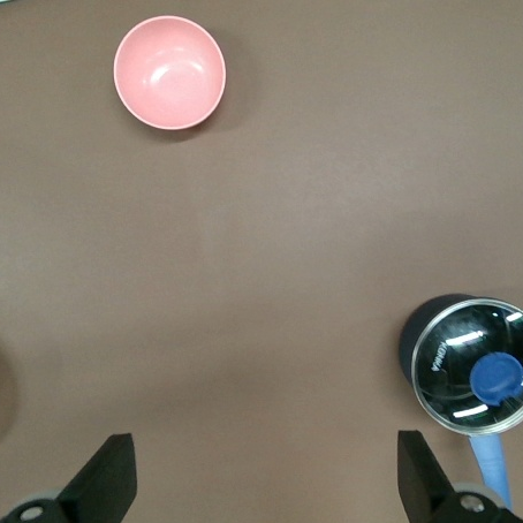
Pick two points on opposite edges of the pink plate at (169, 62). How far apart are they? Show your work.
Physical span ≈ 13.9 cm
Opposite edges: (114, 72), (225, 72)
Span in pixels = 225 - 114 = 111 px
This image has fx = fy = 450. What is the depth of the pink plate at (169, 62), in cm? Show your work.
Depth = focal length * physical span / span in pixels = 450 * 13.9 / 111 = 56.4 cm
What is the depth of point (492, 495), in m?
0.612
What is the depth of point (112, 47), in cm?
59.3
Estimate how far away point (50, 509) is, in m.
0.106
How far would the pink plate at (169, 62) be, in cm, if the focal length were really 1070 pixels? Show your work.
Depth = focal length * physical span / span in pixels = 1070 * 13.9 / 111 = 134.0 cm
